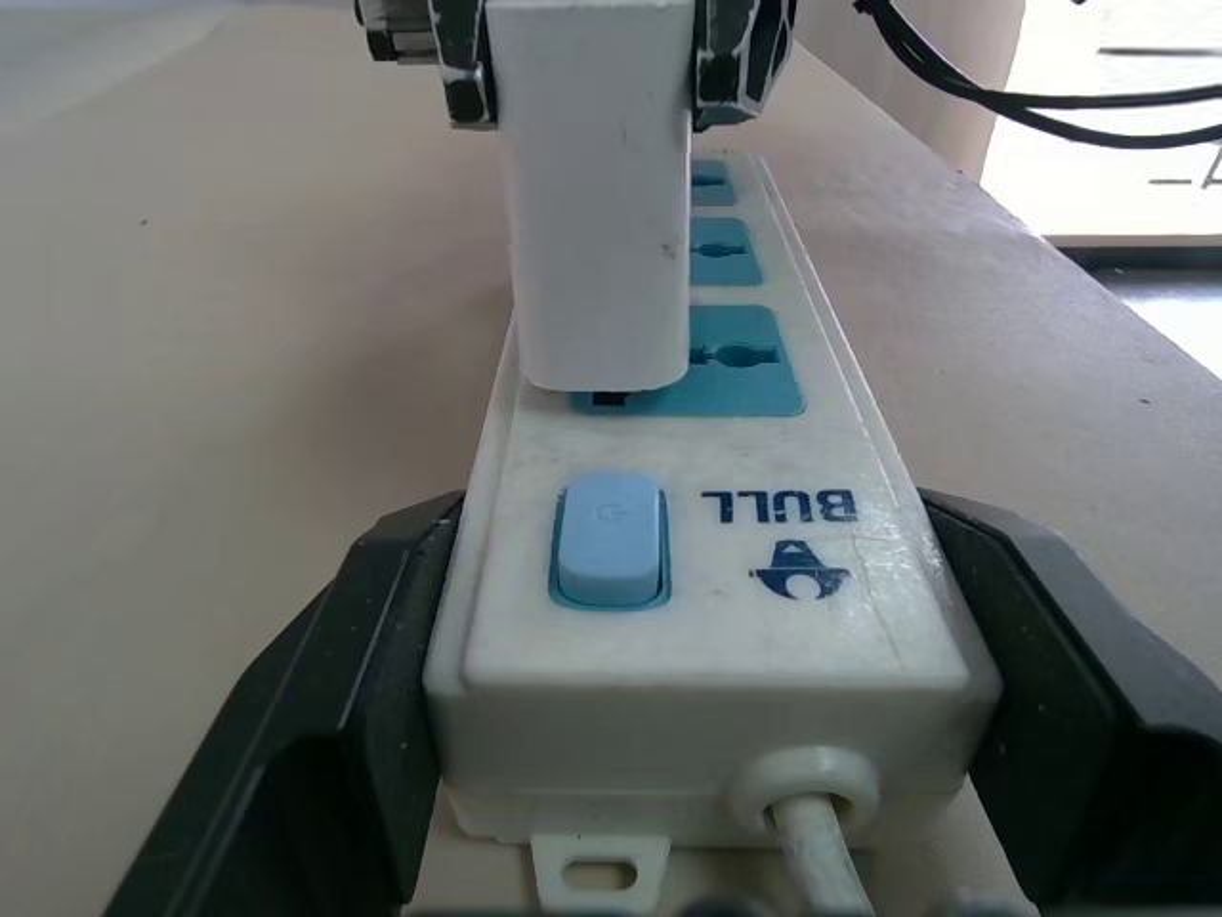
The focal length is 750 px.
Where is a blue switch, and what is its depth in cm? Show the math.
Location: (608, 564)
Edges: (556, 540), (665, 540)
Apparent size = 665 − 556 = 109 px
Actual size ≈ 1.2 cm
Depth = focal length × actual size / apparent size = 750 × 1.2 / 109 = 8.3 cm
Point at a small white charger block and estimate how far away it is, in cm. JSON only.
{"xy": [812, 660], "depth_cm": 7.4}
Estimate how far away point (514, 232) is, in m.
0.090
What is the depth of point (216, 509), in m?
0.132
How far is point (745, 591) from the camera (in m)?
0.081
